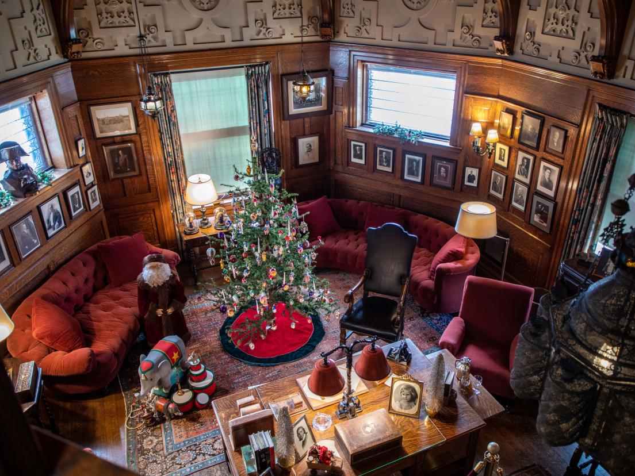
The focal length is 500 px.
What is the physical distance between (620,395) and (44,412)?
452 cm

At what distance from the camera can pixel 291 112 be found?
7.42 metres

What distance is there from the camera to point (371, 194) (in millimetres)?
7830

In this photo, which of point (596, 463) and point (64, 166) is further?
point (64, 166)

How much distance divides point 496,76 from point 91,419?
19.0 feet

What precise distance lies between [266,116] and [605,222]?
181 inches

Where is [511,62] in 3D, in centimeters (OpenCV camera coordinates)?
(223, -202, 577)

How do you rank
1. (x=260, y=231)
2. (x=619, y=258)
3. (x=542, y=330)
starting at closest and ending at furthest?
(x=619, y=258) → (x=542, y=330) → (x=260, y=231)

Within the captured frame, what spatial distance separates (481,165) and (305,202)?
257 cm

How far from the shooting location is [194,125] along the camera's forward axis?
7.07 meters

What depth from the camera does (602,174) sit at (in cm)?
498

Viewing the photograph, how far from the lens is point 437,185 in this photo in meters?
7.06

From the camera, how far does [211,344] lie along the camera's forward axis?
18.8 feet

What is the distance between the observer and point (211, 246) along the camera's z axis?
7.15m

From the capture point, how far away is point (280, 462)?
335 cm

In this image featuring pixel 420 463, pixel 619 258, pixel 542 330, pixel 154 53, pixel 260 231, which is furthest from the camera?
pixel 154 53

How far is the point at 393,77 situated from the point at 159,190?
11.9 ft

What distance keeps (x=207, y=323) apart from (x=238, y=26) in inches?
152

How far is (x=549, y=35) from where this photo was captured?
5.26 meters

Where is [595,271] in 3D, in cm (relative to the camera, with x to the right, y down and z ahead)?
(278, 33, 500)

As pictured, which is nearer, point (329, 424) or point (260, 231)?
point (329, 424)

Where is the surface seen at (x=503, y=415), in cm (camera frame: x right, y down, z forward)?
(176, 169, 474)

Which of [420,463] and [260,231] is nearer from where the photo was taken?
[420,463]
